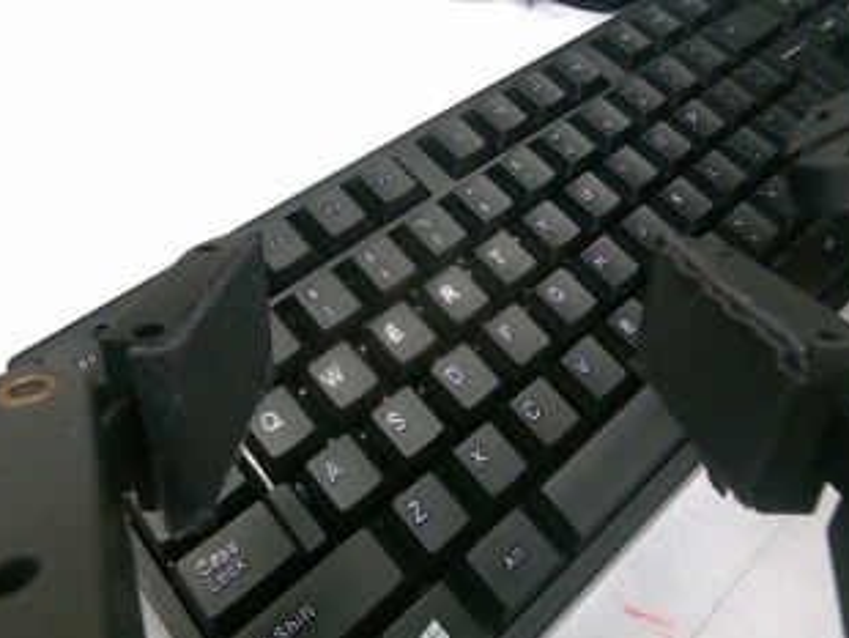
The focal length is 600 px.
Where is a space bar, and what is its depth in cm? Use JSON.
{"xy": [592, 486], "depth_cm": 14.1}
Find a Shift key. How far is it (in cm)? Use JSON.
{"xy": [316, 617], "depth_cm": 12.2}
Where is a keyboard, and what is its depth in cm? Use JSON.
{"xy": [466, 458], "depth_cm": 14.0}
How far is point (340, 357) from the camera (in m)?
0.147
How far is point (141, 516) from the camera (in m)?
0.126
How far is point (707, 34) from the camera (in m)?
0.223
